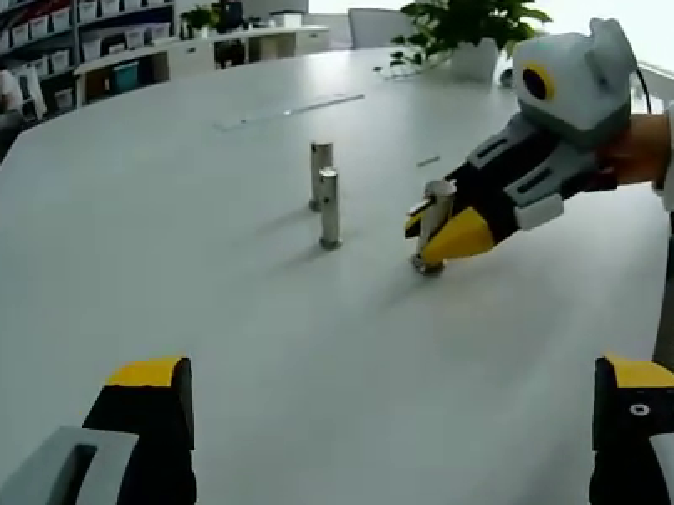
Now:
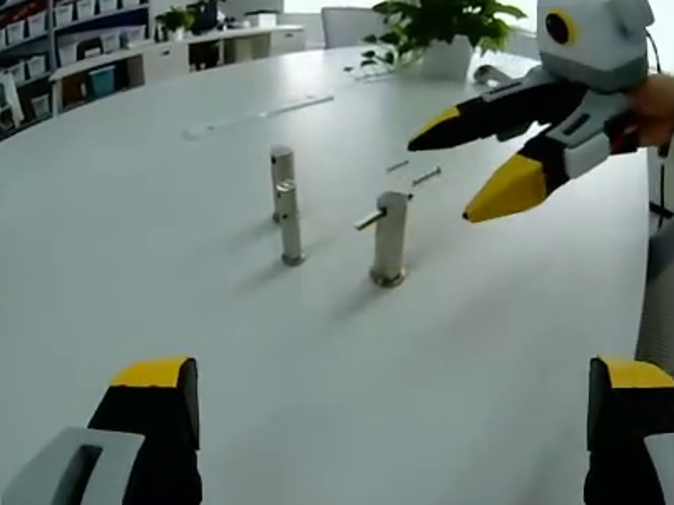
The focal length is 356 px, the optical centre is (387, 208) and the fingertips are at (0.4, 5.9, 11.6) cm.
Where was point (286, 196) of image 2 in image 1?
[329, 181]
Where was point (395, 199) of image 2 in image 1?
[442, 188]
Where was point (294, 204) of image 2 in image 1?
[335, 189]
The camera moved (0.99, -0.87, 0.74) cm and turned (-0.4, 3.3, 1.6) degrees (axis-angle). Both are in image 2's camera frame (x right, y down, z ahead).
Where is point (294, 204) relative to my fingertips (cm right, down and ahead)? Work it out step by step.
Match in image 1: (335, 189)
Lens distortion: too large to triangulate
Depth by eye ≈ 23.3 cm
Right of the camera = (x − centre x) × depth ÷ focal length = (294 − 387) × 23.3 ÷ 356 = -6.1 cm
Down from the camera = (y − centre y) × depth ÷ focal length = (204 − 208) × 23.3 ÷ 356 = -0.3 cm
From the fingertips = (right, down, depth) − fingertips = (-6.1, -0.3, 23.3) − (0.4, 5.9, 11.6) = (-6.5, -6.2, 11.7) cm
Between the fingers? no
